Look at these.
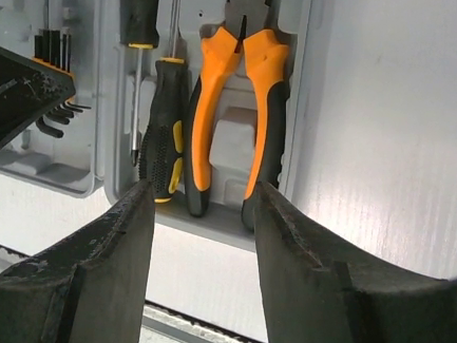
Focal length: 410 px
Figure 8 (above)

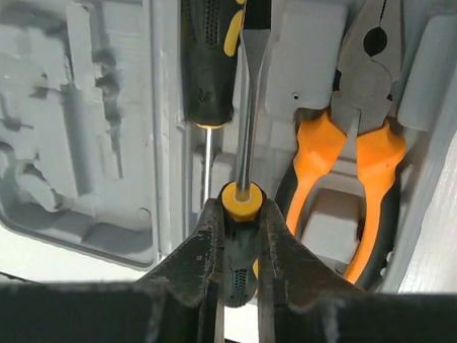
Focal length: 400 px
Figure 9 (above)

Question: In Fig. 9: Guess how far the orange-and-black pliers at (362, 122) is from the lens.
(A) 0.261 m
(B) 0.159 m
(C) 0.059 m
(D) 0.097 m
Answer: (B) 0.159 m

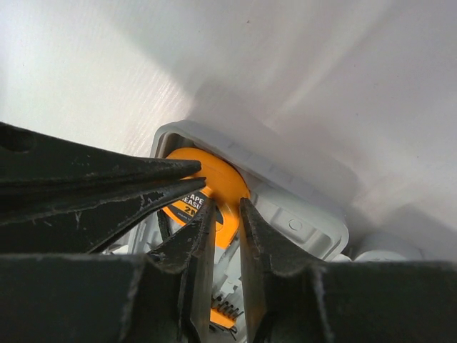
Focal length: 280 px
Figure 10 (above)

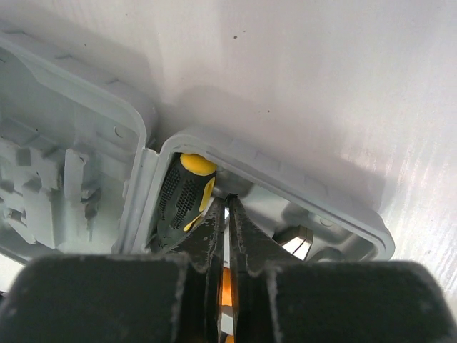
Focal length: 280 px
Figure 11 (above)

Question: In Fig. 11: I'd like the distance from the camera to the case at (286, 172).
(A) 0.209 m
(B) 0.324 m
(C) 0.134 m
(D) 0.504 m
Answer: (C) 0.134 m

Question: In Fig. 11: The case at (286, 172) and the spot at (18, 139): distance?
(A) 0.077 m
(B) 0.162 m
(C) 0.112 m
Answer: (B) 0.162 m

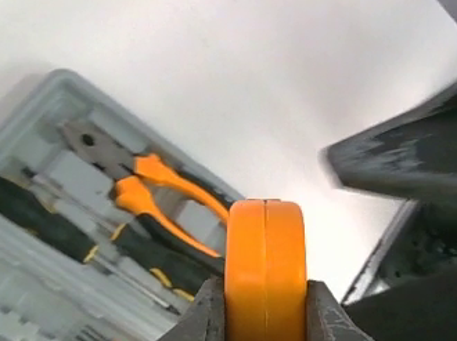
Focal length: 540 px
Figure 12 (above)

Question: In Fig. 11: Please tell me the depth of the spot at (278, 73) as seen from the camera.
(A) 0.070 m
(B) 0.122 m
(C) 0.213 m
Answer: (B) 0.122 m

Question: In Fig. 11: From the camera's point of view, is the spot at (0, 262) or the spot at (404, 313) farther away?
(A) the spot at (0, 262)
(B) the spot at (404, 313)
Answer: (A) the spot at (0, 262)

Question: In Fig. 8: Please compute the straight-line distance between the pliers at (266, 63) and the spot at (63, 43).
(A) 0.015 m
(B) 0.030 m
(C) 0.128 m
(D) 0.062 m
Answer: (C) 0.128 m

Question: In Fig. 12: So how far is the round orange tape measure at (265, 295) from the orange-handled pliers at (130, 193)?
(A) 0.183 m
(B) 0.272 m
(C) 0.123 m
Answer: (B) 0.272 m

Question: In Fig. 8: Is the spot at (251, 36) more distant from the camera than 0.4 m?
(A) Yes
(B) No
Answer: (B) No

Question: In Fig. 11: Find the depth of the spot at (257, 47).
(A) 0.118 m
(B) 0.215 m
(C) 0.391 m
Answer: (A) 0.118 m

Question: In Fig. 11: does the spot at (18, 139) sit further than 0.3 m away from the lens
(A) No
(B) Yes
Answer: (A) No

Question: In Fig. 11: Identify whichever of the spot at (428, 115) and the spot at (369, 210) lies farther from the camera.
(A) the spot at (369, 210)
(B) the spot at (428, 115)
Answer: (A) the spot at (369, 210)

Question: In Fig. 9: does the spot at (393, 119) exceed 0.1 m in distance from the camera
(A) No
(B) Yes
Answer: (B) Yes

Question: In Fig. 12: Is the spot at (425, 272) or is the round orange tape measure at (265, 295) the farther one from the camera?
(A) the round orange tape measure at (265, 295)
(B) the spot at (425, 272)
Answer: (B) the spot at (425, 272)

